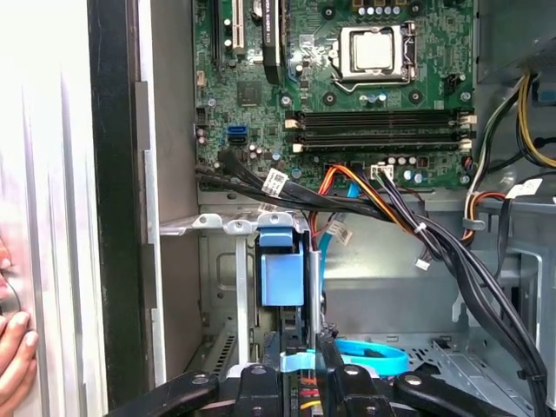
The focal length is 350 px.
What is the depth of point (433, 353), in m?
0.310
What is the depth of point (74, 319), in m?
0.346
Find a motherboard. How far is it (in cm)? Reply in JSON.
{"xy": [311, 84], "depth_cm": 30.3}
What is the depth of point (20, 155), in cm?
33.7
